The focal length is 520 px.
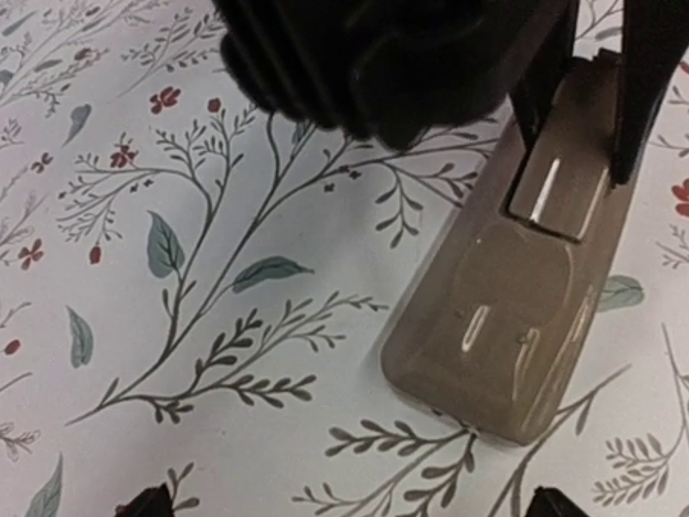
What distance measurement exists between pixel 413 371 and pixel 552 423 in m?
0.044

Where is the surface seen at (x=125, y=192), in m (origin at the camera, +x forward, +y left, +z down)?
(0.199, 0.090, -0.027)

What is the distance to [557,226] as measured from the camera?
5.31 inches

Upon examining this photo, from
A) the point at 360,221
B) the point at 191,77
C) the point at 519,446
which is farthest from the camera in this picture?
the point at 191,77

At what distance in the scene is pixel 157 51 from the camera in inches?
9.84

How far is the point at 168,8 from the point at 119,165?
126 mm

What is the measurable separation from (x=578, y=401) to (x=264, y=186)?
5.10 inches

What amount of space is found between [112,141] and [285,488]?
0.560ft

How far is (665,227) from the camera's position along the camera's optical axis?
0.511 feet

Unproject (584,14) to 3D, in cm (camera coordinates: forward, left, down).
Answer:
(21.9, -11.8, -12.0)

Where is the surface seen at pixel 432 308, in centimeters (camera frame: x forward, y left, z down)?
(13.4, -2.3, 1.3)

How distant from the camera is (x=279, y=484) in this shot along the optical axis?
0.135m

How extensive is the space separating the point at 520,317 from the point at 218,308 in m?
0.094

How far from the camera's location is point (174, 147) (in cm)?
20.9

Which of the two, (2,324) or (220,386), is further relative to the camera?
(2,324)

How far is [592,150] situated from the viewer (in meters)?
0.137

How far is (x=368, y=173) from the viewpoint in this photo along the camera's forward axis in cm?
18.5

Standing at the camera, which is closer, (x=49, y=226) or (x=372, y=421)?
(x=372, y=421)

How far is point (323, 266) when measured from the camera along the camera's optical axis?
16.8 centimetres

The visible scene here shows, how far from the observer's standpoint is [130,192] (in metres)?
0.199

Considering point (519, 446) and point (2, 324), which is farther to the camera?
point (2, 324)

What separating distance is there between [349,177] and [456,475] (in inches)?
4.23

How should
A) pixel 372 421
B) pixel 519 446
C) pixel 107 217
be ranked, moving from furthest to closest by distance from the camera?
1. pixel 107 217
2. pixel 372 421
3. pixel 519 446
